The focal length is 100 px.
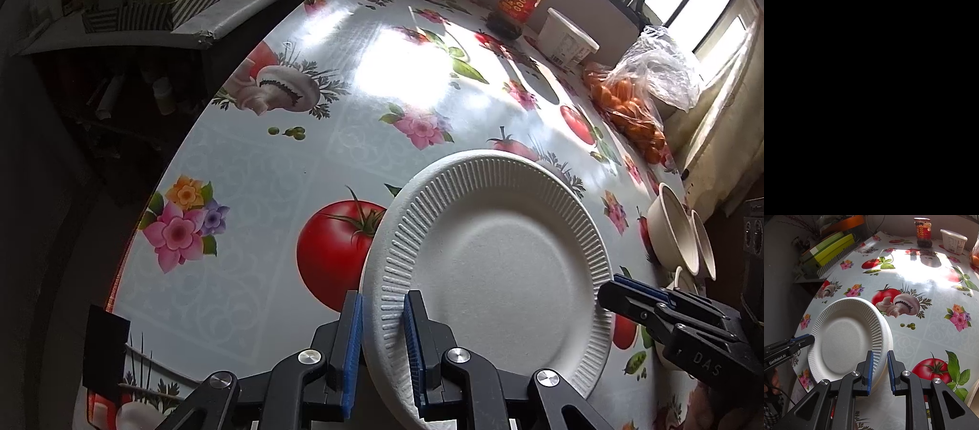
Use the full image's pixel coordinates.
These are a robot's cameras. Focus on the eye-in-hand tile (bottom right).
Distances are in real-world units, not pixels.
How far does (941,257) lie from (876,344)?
0.351m

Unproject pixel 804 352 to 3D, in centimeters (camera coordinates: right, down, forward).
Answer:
(-17.5, 7.5, 21.5)

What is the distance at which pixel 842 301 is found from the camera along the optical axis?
0.592ft

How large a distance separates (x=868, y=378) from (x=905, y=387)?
1.24 inches

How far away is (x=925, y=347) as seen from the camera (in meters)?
0.133

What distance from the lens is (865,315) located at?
0.154 metres

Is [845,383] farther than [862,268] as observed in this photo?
No

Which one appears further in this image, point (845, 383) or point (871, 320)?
point (871, 320)

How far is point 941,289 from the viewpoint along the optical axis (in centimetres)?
17.0

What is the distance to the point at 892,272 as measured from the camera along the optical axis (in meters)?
0.243

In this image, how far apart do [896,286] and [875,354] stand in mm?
159

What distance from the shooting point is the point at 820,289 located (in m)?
0.305

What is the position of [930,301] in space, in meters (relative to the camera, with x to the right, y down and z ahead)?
(0.111, -0.042, 0.166)

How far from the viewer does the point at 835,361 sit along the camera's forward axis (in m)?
0.156

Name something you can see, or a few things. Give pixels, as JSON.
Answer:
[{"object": "white tub", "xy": [953, 241]}, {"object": "red-labelled jar", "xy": [923, 231]}]

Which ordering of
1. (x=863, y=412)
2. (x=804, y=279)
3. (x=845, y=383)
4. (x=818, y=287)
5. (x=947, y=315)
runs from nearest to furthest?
(x=845, y=383), (x=863, y=412), (x=947, y=315), (x=804, y=279), (x=818, y=287)

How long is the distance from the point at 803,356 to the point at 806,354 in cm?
1.5

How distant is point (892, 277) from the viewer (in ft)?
0.755
